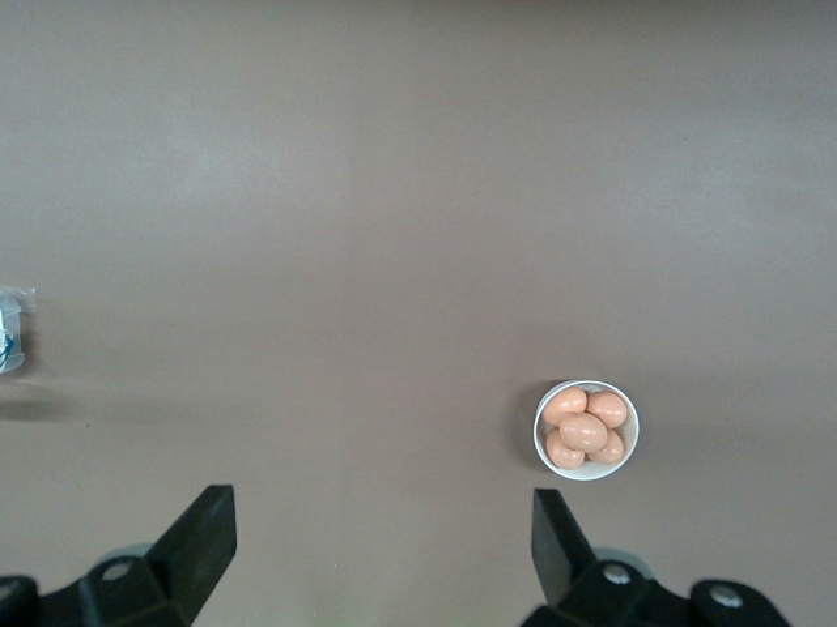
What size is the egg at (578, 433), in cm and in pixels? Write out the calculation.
True size ≈ 4.9 cm
Edge pixels: (560, 433), (606, 433)
Size in pixels = 606 − 560 = 46 px
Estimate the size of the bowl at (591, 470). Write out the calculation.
True size ≈ 11.7 cm
Edge pixels: (534, 430), (638, 430)
Size in pixels = 638 − 534 = 104 px
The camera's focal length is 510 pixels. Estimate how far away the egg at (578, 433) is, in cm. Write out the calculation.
Distance from the camera = focal length × true size ÷ size in pixels = 510 × 4.9 ÷ 46 = 54.3 cm
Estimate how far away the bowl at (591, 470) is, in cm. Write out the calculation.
Distance from the camera = focal length × true size ÷ size in pixels = 510 × 11.7 ÷ 104 = 57.4 cm
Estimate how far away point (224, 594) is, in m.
0.660
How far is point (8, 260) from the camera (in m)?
0.603
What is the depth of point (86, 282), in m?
0.604
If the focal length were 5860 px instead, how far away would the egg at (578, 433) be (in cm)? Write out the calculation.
Distance from the camera = focal length × true size ÷ size in pixels = 5860 × 4.9 ÷ 46 = 624.2 cm
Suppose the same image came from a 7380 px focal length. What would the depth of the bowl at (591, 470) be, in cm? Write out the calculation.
Distance from the camera = focal length × true size ÷ size in pixels = 7380 × 11.7 ÷ 104 = 830.2 cm
